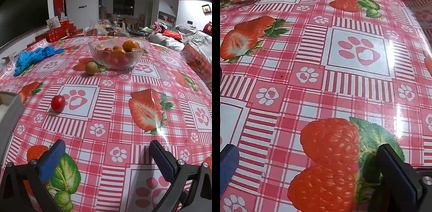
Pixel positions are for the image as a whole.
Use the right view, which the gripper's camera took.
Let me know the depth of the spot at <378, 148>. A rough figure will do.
approx. 11 centimetres
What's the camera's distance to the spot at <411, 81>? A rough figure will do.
approx. 16 centimetres
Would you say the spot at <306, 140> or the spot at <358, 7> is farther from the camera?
the spot at <358, 7>
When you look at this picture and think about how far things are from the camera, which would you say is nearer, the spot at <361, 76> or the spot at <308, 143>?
the spot at <308, 143>
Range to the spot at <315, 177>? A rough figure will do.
approx. 11 centimetres
